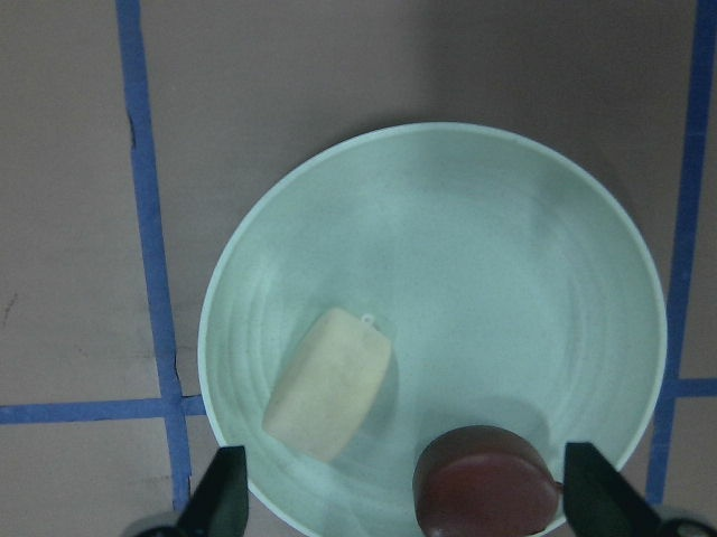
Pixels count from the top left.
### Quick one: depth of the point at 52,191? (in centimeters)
22.7 centimeters

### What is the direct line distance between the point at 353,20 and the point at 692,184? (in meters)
0.167 meters

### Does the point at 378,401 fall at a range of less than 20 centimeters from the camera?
no

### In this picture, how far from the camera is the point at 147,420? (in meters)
0.251 meters

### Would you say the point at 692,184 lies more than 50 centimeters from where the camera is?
no

